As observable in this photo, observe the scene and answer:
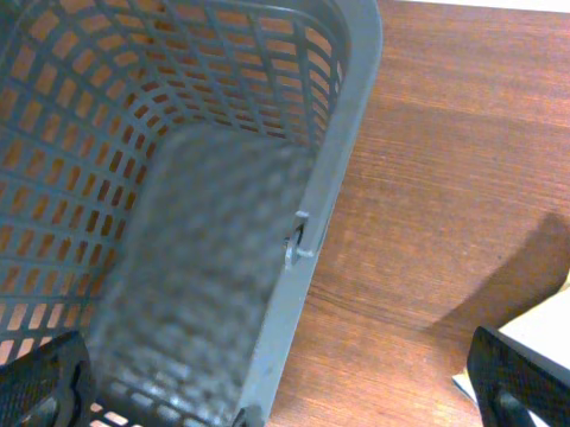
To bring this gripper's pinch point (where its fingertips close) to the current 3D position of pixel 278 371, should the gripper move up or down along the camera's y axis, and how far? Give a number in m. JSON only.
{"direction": "down", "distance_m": 0.044}

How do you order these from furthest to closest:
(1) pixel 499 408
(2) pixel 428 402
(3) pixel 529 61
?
(3) pixel 529 61, (2) pixel 428 402, (1) pixel 499 408

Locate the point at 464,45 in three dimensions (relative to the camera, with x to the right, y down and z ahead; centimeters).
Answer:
(23.0, -21.5, 49.4)

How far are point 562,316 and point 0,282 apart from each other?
1.764 feet

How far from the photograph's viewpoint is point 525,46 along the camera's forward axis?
1.569 feet

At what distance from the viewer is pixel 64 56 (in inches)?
13.97

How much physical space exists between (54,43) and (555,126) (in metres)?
0.531

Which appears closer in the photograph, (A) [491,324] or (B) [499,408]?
(B) [499,408]

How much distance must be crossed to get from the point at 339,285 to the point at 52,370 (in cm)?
39.9

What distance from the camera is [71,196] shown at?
39.5 centimetres

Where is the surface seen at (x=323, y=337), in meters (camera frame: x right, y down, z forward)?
(0.045, 0.145, 0.450)

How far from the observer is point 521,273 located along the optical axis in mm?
425

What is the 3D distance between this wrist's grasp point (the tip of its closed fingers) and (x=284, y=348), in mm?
102

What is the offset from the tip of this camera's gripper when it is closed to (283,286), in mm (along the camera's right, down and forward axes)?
(1, 3, 102)

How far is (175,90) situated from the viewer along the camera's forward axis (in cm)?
44.0

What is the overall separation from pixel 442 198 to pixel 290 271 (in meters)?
0.322

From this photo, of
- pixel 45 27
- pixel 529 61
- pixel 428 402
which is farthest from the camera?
pixel 529 61

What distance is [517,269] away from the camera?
1.398 ft

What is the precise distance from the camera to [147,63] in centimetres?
39.5

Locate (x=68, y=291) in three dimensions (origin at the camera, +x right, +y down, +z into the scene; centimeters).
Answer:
(-24.7, 8.9, 43.3)

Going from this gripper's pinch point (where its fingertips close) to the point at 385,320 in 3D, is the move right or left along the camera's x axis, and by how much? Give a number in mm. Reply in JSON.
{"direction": "right", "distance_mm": 117}

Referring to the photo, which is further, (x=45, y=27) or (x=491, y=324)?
(x=491, y=324)

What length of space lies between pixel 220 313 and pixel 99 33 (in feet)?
1.032

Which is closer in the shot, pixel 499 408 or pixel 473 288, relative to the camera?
pixel 499 408

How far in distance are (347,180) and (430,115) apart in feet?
0.433

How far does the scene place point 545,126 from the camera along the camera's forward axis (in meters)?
0.453

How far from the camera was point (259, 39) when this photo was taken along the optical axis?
0.300 meters
